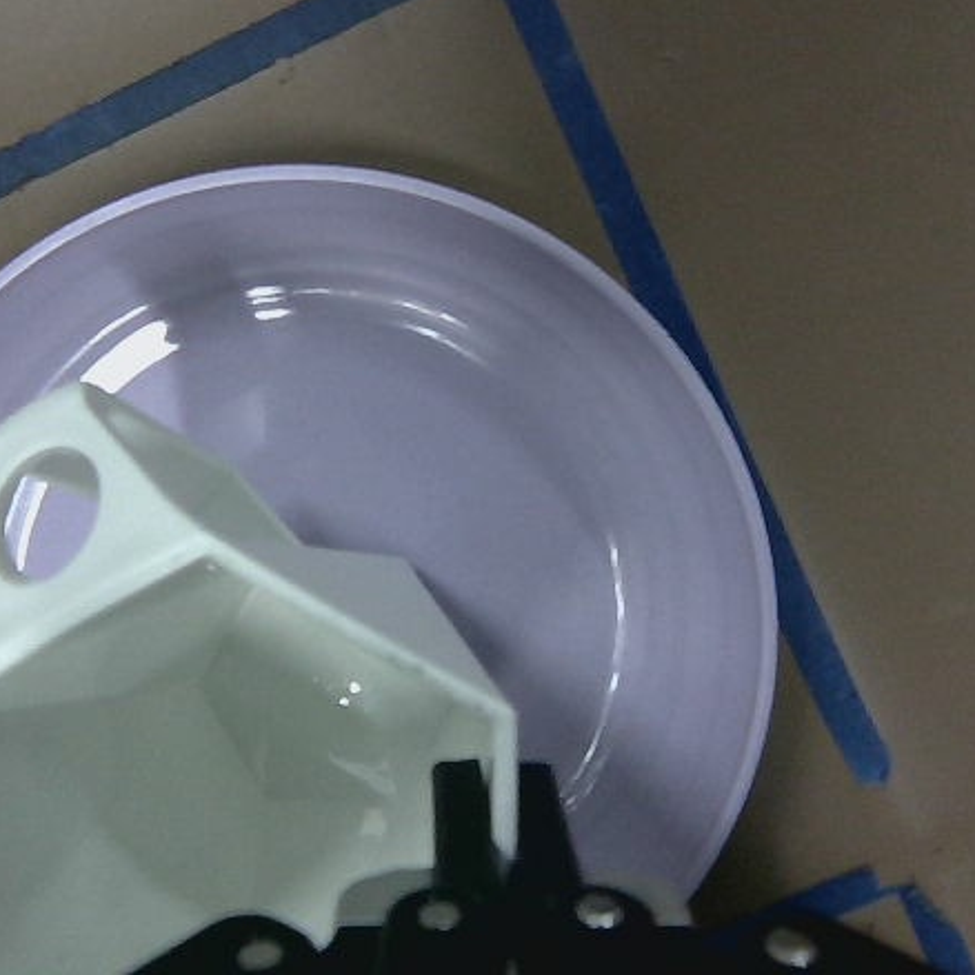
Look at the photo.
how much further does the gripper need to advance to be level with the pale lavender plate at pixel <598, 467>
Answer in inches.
That'd be 2.9 inches.

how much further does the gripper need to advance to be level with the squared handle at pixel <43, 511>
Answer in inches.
That'd be 2.9 inches.

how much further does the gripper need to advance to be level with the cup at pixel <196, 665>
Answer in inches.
That'd be 2.3 inches.

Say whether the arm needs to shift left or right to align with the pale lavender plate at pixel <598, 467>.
I'd say right.

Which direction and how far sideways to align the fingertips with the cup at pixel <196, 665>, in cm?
Should be 6.1 centimetres to the left.

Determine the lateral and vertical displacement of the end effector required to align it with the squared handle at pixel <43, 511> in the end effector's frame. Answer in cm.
The in-plane displacement from the gripper axis to the squared handle at pixel <43, 511> amounts to 9.7 centimetres to the left and 3.5 centimetres up.

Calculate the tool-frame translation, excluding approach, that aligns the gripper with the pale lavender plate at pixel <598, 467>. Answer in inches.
You'd move 1.0 inches to the right and 1.8 inches up.

